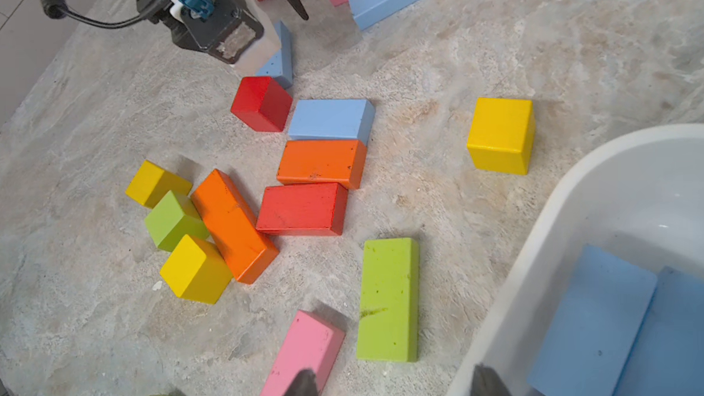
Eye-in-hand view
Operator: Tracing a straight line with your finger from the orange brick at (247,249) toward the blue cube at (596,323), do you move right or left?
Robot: Right
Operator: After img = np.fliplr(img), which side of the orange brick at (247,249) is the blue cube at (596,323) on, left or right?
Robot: Left
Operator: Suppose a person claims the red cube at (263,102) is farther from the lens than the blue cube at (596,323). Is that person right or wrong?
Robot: Right
